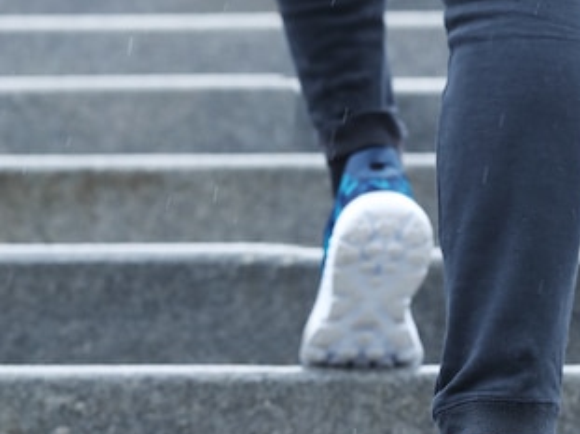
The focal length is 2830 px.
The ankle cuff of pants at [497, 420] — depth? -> 6.6 feet.
